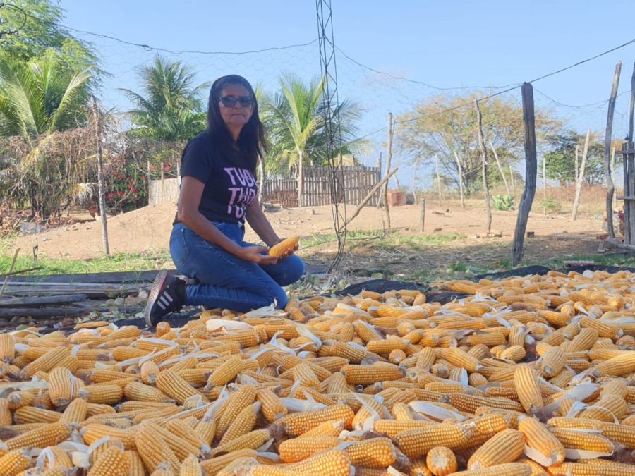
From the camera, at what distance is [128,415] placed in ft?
6.09

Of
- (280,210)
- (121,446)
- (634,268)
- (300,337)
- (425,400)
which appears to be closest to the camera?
(121,446)

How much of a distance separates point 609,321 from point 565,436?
66.9 inches

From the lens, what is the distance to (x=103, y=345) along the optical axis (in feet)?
9.45

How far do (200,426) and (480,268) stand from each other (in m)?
5.85

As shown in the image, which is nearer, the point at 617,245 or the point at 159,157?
the point at 617,245

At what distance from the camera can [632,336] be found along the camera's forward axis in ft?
9.29

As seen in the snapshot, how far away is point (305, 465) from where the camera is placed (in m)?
1.34

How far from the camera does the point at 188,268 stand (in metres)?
3.76

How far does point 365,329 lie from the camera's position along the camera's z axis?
2.89 meters

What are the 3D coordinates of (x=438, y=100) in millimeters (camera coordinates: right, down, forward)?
(6703, -7625, 30670)

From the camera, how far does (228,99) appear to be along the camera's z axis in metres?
3.73

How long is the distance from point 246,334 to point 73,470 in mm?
1428

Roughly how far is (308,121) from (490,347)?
19188mm

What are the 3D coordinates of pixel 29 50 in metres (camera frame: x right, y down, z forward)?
(-12.49, -8.15, 24.09)

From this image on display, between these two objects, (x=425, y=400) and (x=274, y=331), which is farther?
(x=274, y=331)

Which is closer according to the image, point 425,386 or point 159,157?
point 425,386

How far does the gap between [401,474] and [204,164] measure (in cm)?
264

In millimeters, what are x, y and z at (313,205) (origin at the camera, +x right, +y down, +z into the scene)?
(-139, -1161, 19782)

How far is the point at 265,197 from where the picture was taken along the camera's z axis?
60.6 feet

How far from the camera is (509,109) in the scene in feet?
92.1

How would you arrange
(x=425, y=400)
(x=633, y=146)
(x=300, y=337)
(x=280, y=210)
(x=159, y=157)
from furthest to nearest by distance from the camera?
(x=280, y=210) > (x=159, y=157) > (x=633, y=146) > (x=300, y=337) > (x=425, y=400)

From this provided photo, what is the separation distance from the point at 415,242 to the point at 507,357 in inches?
313
